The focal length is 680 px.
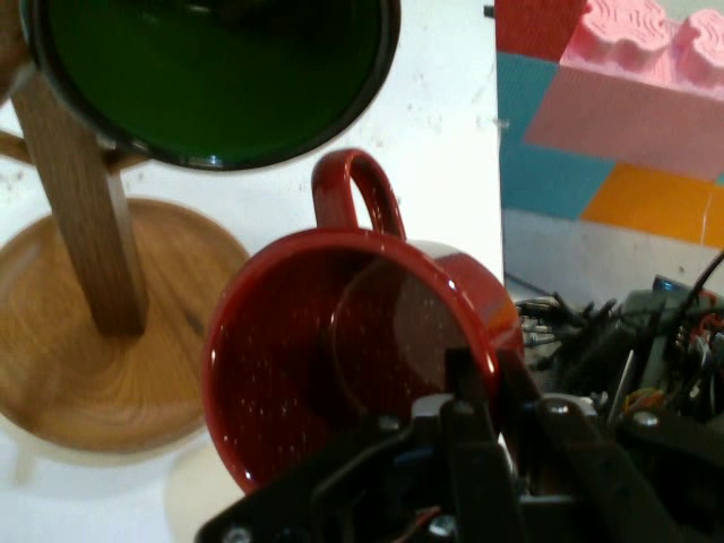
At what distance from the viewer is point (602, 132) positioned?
3.351 ft

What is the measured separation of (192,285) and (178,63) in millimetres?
190

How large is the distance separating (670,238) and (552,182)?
255mm

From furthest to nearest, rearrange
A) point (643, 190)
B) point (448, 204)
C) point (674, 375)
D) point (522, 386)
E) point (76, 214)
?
point (643, 190) → point (674, 375) → point (448, 204) → point (76, 214) → point (522, 386)

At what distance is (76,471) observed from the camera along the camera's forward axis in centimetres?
33.3

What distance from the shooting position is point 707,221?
1.162 meters

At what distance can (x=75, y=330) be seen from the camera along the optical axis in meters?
0.351

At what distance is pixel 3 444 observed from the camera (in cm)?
33.5

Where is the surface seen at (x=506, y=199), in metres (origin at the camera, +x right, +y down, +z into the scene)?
(0.249, -0.124, 1.189)

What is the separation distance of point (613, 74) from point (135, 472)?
2.739 ft

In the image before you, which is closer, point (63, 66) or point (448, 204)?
point (63, 66)

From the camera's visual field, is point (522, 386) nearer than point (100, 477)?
Yes

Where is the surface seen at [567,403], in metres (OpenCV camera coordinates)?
(0.042, 0.027, 0.141)

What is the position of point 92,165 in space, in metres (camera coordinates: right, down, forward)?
(-0.092, -0.036, 0.235)

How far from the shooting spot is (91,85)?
0.596ft

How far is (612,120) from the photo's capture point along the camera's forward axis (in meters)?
0.999

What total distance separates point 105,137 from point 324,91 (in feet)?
0.199

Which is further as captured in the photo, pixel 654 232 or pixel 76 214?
pixel 654 232

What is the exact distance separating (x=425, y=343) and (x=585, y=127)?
0.870 m

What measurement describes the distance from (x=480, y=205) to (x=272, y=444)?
275mm

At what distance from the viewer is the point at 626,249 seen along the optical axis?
119.3 centimetres

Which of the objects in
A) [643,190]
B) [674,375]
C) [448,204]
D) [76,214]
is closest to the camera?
[76,214]

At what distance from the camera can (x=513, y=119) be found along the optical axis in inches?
40.43
